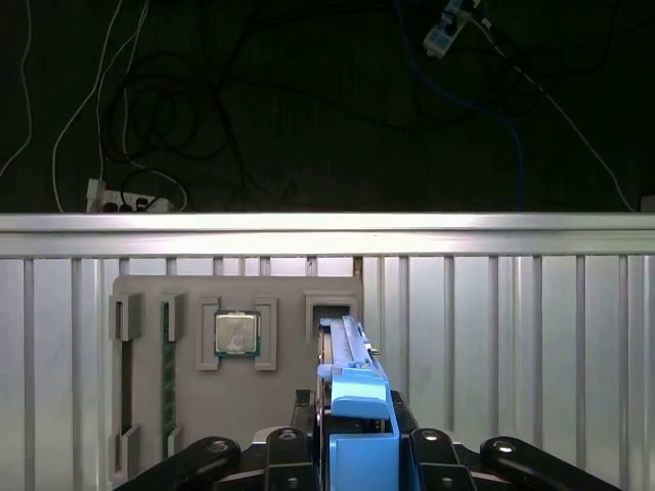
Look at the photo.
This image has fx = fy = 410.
> Tell me: the white power strip at <98, 196> or the seated chip, which is nearer the camera?
A) the white power strip
B) the seated chip
B
> Looking at the seated chip, how wide is it?
A) 1.9 centimeters
B) 3.5 centimeters
B
